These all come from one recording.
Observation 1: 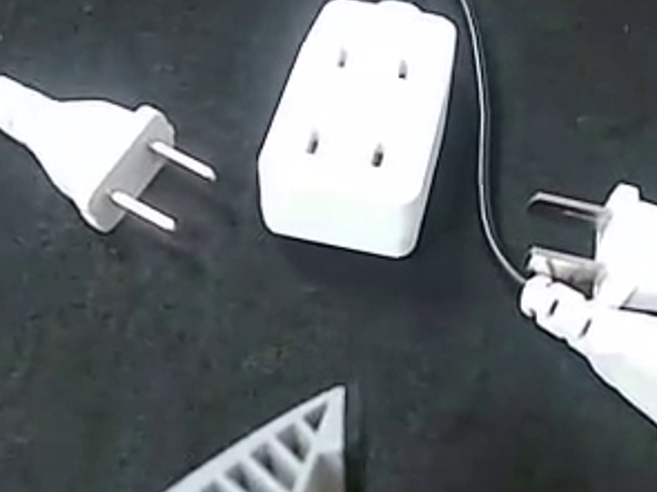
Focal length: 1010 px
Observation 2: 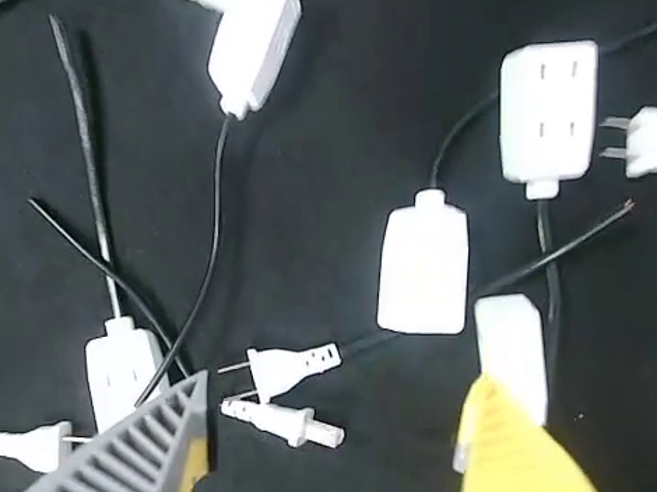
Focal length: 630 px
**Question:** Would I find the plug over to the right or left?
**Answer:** right

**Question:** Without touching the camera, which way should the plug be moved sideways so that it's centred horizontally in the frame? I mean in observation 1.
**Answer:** right

